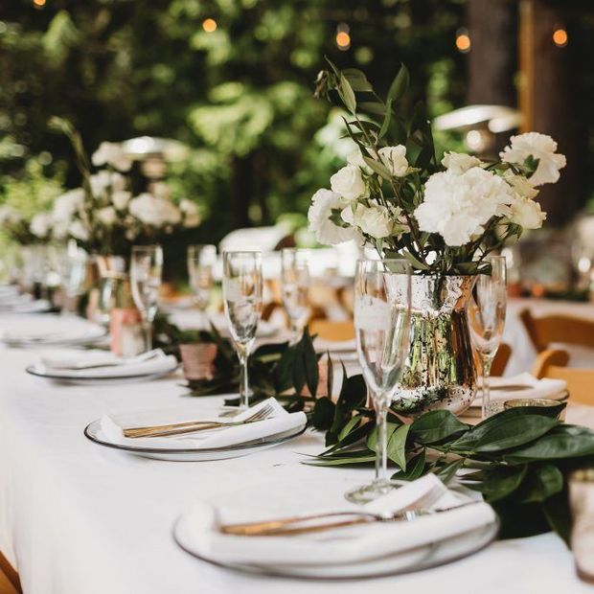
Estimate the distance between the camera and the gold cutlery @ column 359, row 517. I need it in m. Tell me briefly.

1.08 m from the camera.

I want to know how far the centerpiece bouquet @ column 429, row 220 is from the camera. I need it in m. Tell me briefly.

Roughly 1.40 m from the viewpoint.

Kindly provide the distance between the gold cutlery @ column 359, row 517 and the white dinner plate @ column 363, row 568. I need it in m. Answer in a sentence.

It comes to 0.08 m.

